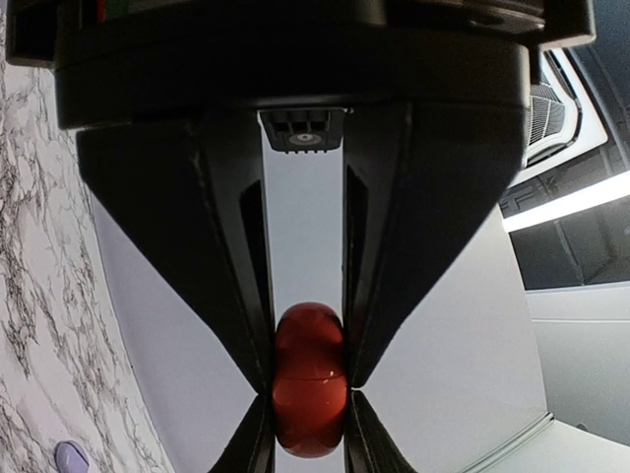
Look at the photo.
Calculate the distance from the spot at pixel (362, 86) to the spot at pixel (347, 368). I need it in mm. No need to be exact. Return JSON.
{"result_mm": 69}

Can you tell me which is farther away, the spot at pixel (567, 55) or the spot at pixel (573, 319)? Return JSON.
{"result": "spot at pixel (573, 319)"}

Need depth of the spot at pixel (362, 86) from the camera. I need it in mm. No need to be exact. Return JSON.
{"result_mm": 36}

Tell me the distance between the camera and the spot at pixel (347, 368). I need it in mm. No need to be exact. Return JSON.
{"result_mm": 82}

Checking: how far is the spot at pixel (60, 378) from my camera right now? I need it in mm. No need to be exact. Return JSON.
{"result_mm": 335}

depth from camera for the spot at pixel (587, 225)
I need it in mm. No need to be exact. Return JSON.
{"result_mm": 1651}

